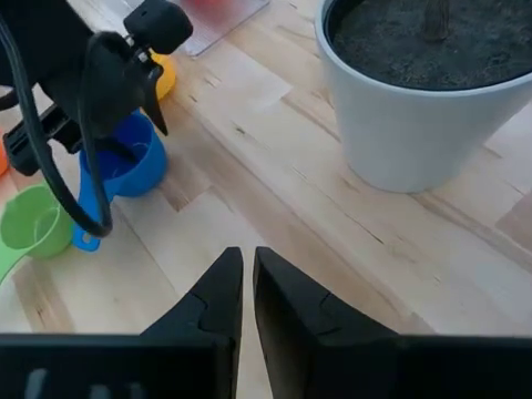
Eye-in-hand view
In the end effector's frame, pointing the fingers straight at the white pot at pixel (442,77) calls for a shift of 116mm right and 50mm up.
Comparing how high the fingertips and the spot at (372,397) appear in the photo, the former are higher.
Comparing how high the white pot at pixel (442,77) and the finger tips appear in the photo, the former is higher.
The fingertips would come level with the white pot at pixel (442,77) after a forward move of 115mm.
